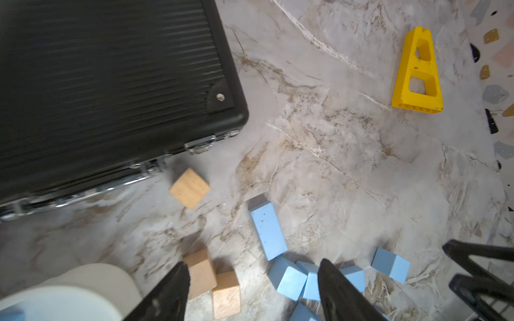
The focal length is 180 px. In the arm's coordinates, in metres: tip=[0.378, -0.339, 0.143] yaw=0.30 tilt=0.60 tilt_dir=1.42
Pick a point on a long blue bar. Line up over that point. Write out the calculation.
Long blue bar: pixel (268, 230)
Going straight down, the gripper lands at: (223, 217)
Gap right in the picture ≈ 0.053 m
Gap up in the picture ≈ -0.015 m
Picture right, in the arm's axes = (cos(yaw), sin(yaw)) = (cos(0.30), sin(0.30)) = (0.955, 0.296)
Picture up, in the arm's axes = (-sin(yaw), cos(yaw)) = (-0.296, 0.955)
Move = gap right × picture right + gap up × picture up = 0.053 × (0.955, 0.296) + (-0.015) × (-0.296, 0.955) = (0.055, 0.001) m
Target = tip + move = (0.378, -0.339) + (0.055, 0.001) = (0.433, -0.338) m
Length of the move = √(0.055² + 0.001²) = 0.055 m
Already lined up (within 0.02 m)? 0.055 ≥ 0.02, so no
